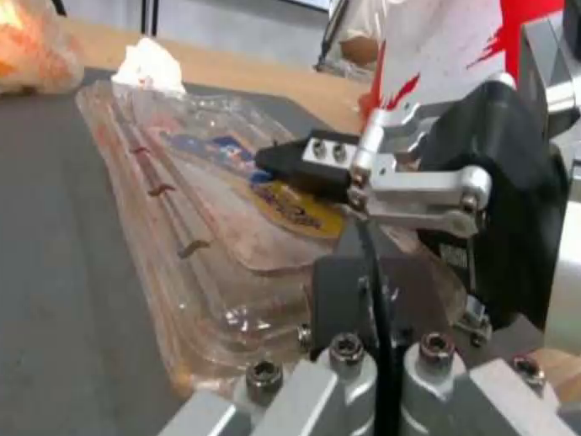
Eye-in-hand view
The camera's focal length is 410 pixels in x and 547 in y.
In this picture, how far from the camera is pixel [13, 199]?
20.0 centimetres.

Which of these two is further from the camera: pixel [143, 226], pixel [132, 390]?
Pixel [143, 226].

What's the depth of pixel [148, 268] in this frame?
17.7 centimetres.

